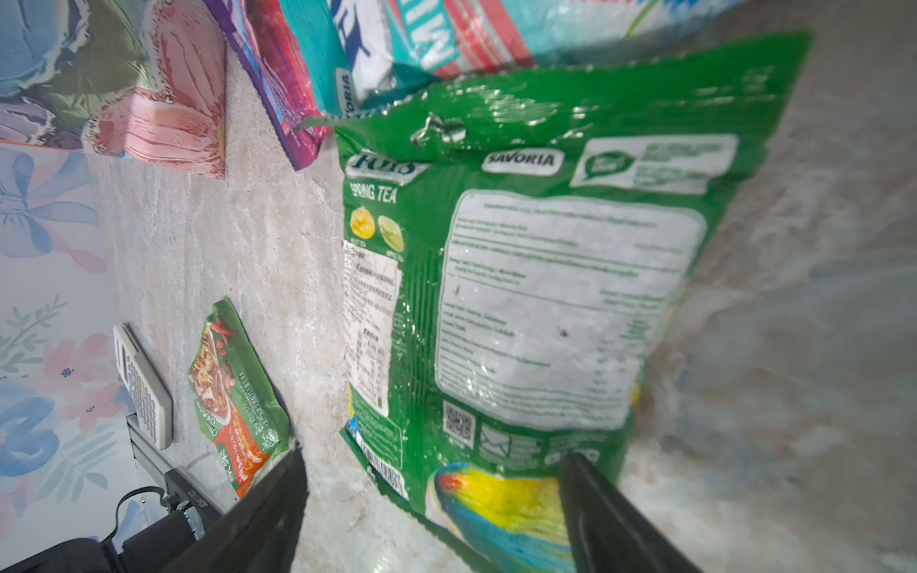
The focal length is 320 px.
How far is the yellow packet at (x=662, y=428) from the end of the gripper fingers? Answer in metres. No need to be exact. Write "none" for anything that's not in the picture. none
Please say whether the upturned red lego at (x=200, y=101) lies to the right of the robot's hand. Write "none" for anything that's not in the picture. none
Is the green packet at (x=521, y=297) on the gripper's right or left side? Write "none" for anything that's not in the picture. right
